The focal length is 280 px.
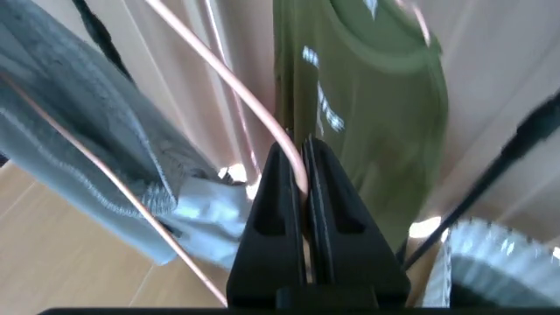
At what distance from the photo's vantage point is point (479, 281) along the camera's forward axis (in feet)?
2.239

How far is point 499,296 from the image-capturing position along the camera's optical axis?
66.1 cm

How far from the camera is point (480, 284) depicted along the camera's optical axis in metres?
0.685

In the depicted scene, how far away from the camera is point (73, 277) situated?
3.541 ft

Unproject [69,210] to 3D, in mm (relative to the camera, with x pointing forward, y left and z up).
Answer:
(1238, 928, -232)

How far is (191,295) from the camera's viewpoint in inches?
39.61

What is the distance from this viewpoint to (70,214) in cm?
122.5

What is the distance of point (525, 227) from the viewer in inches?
32.07

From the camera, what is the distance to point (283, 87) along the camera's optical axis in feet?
1.849

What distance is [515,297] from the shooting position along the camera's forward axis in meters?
0.618
